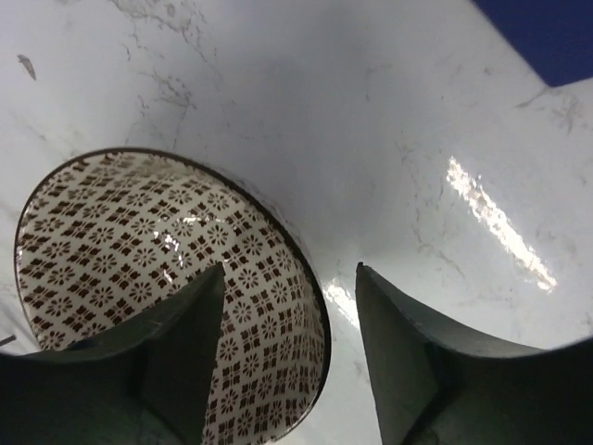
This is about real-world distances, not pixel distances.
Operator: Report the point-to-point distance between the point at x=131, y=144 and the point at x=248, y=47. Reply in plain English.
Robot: The segment joining the point at x=131, y=144 and the point at x=248, y=47 has a length of 0.073 m.
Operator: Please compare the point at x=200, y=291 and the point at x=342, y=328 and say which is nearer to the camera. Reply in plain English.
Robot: Between the point at x=342, y=328 and the point at x=200, y=291, the nearer to the camera turns out to be the point at x=200, y=291.
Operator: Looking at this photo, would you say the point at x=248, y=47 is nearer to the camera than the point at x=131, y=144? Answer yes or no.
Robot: yes
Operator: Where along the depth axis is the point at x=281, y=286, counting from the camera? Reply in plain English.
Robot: The range from the camera to the point at x=281, y=286 is 0.161 m.
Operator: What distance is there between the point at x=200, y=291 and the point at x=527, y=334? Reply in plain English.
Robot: The 3D distance between the point at x=200, y=291 and the point at x=527, y=334 comes to 0.138 m.
